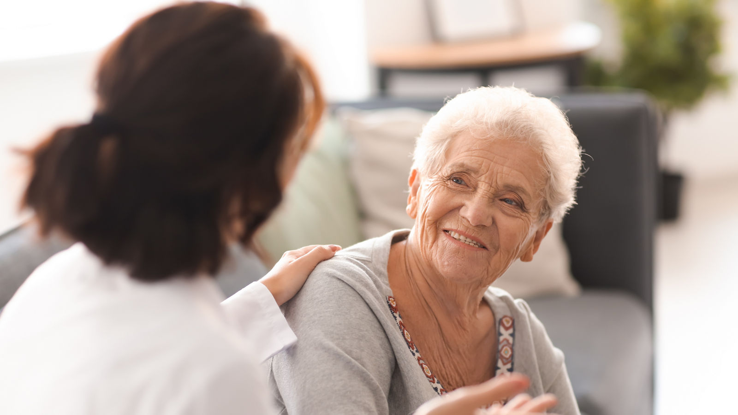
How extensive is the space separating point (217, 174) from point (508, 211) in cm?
67

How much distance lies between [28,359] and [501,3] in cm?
397

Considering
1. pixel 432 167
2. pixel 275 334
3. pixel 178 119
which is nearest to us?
pixel 178 119

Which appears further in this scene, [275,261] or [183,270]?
[275,261]

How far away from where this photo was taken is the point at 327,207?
2119 millimetres

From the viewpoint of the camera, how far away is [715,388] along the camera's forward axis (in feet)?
9.23

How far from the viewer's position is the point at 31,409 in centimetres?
75

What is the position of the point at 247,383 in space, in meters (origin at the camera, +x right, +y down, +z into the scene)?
(-0.13, 0.19, 0.72)

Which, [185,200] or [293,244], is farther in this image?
[293,244]

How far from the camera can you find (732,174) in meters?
5.30

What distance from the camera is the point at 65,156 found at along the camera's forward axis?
0.70 m

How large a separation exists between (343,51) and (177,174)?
127 inches

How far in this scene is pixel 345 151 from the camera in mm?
2369

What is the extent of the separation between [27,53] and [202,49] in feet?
5.72

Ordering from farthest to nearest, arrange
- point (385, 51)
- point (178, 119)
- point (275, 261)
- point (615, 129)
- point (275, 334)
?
point (385, 51)
point (615, 129)
point (275, 261)
point (275, 334)
point (178, 119)

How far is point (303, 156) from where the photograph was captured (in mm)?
878

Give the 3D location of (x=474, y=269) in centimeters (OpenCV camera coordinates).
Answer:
(19, 11, 120)

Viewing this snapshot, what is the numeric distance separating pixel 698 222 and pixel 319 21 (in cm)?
283

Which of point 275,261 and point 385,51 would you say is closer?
point 275,261

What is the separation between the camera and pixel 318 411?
994 millimetres

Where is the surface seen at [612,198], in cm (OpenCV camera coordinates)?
(87, -3, 238)

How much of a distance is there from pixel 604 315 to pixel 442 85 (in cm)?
176

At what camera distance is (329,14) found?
3.73 meters
